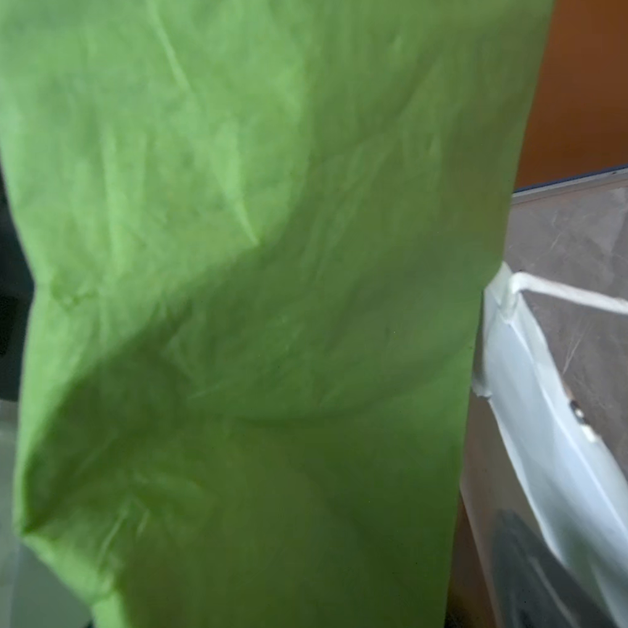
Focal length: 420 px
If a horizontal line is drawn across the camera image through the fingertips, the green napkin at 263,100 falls above it.
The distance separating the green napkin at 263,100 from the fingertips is 3.4in.
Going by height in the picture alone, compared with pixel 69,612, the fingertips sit higher.
